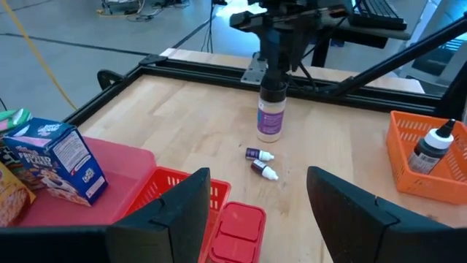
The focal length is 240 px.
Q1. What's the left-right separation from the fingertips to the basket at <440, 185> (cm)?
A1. 27.6 right

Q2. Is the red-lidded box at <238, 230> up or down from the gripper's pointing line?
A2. down

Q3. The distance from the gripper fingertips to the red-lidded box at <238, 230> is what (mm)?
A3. 151

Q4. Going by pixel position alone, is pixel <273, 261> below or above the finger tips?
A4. below

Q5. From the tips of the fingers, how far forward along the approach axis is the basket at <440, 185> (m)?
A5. 0.187

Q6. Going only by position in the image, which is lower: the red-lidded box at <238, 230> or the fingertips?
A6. the red-lidded box at <238, 230>

